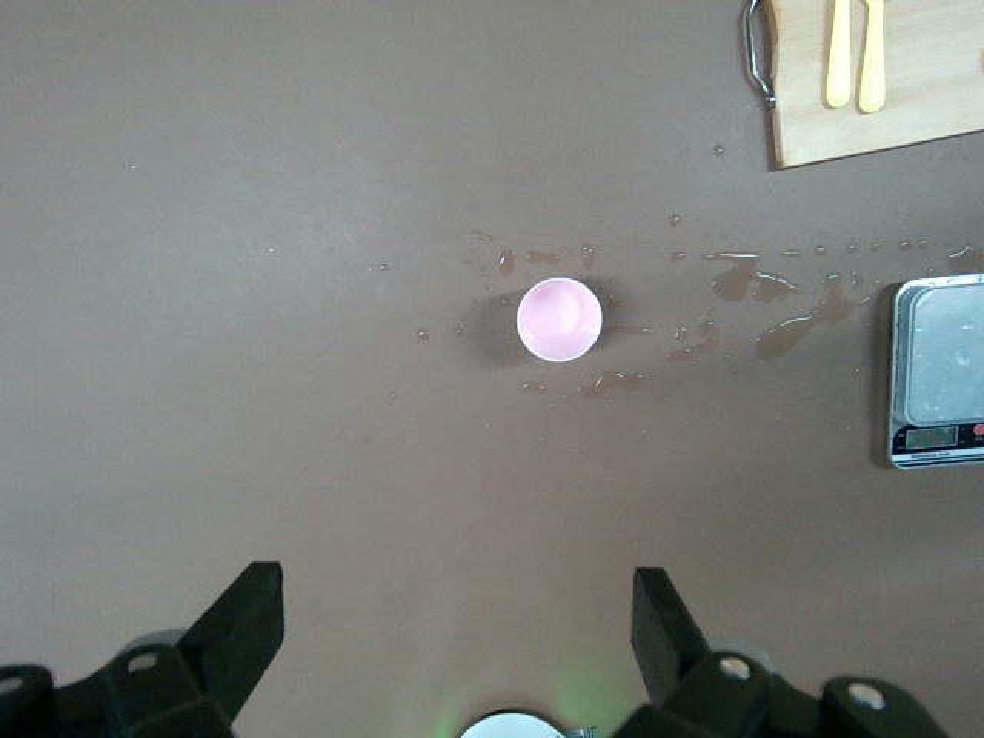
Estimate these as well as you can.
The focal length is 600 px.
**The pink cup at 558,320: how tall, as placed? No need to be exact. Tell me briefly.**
The pink cup at 558,320 stands 6cm high.

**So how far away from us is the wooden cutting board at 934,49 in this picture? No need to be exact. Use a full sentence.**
The wooden cutting board at 934,49 appears at a camera distance of 56cm.

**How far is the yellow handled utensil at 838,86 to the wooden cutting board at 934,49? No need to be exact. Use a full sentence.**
The yellow handled utensil at 838,86 and the wooden cutting board at 934,49 sit about 9cm from each other.

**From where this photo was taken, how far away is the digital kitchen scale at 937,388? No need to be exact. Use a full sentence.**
The digital kitchen scale at 937,388 lies at roughly 60cm from the camera.

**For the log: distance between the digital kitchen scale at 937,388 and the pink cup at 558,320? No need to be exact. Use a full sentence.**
In the real scene, the digital kitchen scale at 937,388 and the pink cup at 558,320 are separated by 39cm, point to point.

